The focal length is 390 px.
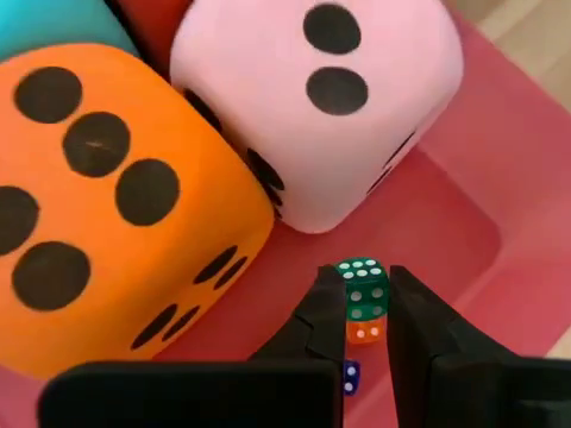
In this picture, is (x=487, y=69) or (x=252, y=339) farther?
(x=487, y=69)

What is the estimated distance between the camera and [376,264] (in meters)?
0.10

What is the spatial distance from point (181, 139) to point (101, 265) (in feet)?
0.12

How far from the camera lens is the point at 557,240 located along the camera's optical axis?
178 mm

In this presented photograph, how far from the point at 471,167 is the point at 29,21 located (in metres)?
0.19

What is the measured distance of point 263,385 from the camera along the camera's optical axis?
1.42 inches

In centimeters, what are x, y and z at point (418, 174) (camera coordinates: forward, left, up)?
(19.1, -6.8, 2.0)

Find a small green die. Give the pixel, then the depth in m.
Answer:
[363, 289], 0.099 m

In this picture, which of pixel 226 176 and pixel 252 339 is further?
pixel 252 339

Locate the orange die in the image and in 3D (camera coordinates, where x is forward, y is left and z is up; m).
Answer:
(76,203), at (0.101, 0.052, 0.003)

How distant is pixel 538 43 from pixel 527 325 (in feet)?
0.54

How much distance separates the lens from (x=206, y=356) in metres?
0.17

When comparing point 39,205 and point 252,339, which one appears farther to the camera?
point 252,339

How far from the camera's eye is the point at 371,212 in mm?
186

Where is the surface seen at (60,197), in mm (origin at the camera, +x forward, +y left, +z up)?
(101, 57, 4)

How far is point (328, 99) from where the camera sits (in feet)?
0.36

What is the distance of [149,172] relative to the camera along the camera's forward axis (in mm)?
104

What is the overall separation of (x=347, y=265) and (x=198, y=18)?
8.7 cm

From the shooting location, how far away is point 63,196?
0.10 m
